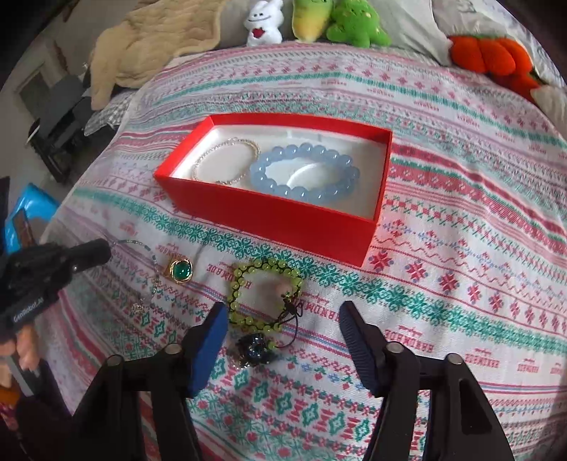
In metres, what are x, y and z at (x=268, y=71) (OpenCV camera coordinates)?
(-0.029, -0.319, 0.296)

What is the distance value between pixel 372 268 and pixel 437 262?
0.173 ft

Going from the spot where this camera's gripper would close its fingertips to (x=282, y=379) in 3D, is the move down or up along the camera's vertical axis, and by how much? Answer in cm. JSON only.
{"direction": "down", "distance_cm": 4.6}

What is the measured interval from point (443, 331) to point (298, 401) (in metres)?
0.107

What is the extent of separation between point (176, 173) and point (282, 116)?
0.349 ft

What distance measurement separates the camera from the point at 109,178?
233mm

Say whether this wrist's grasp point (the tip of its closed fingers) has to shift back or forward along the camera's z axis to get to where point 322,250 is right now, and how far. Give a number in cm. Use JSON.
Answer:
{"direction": "forward", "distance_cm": 1.9}

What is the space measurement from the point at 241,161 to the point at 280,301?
11.6cm

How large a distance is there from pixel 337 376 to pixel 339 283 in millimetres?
62

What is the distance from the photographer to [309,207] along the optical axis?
0.364 ft

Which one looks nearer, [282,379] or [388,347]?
[388,347]

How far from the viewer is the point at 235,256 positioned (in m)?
0.167

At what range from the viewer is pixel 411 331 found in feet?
0.391

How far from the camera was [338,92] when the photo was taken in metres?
0.240

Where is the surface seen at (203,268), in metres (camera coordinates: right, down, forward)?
(-0.065, 0.015, 0.166)

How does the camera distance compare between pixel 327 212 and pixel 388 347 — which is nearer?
pixel 388 347

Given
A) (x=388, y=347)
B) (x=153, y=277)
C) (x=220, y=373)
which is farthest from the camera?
(x=153, y=277)

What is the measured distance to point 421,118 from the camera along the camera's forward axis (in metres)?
0.207

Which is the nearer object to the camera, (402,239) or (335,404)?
(335,404)

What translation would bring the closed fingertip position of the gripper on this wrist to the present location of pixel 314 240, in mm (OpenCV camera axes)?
(18, -42, 11)

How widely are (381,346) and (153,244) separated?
207 millimetres

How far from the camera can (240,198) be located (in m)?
0.131

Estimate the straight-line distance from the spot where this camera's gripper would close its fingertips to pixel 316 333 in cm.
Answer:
2.6

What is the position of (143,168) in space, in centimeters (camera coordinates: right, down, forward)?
(-18.5, -10.7, 23.0)

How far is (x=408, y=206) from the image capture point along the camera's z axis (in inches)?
6.26

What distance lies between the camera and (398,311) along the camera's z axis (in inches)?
4.97

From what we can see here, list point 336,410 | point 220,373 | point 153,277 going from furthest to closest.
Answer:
point 153,277, point 220,373, point 336,410
